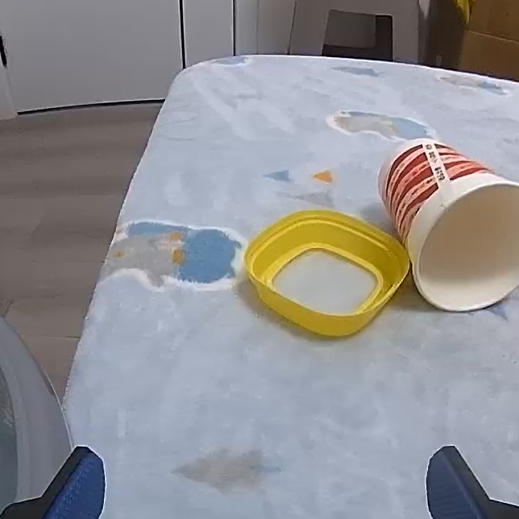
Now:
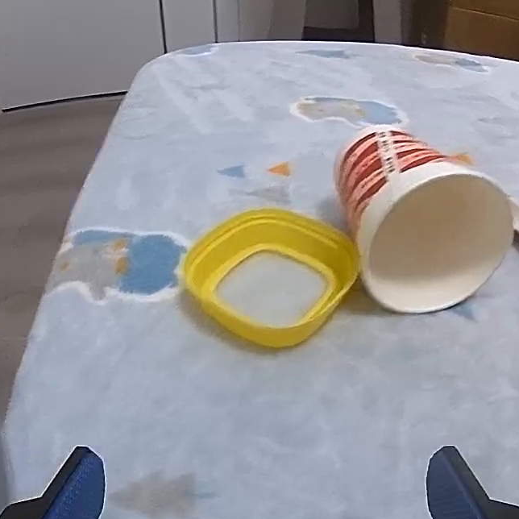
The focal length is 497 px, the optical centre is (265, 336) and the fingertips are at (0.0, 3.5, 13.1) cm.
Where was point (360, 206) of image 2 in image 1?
[410, 211]
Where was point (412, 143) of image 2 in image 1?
[456, 155]
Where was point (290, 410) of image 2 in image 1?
[348, 394]
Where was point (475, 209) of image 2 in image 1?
[514, 218]
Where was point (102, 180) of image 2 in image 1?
[151, 178]
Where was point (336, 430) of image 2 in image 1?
[391, 413]
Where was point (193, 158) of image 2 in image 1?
[238, 162]
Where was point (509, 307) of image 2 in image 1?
out of view
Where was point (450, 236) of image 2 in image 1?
[491, 242]
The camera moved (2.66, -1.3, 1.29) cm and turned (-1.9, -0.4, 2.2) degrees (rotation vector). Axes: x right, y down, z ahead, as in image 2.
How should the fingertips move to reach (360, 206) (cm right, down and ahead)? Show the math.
Match in image 1: (410, 211)
Lens distortion: too large to triangulate
Estimated depth ≈ 20.5 cm
Right of the camera ≈ 4.1 cm
Down from the camera ≈ -5.6 cm
From the fingertips = (right, down, depth) - fingertips = (4.1, -5.6, 20.5) - (0.0, 3.5, 13.1) = (4.1, -9.1, 7.4) cm
If I closed now, would that point be between the fingertips? no
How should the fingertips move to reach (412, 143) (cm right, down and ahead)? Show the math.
Match in image 1: (456, 155)
Lens distortion: too large to triangulate
Estimated depth ≈ 21.3 cm
Right of the camera ≈ 6.9 cm
Down from the camera ≈ -9.1 cm
From the fingertips = (right, down, depth) - fingertips = (6.9, -9.1, 21.3) - (0.0, 3.5, 13.1) = (6.9, -12.6, 8.2) cm
If I closed now, would that point be between the fingertips? no
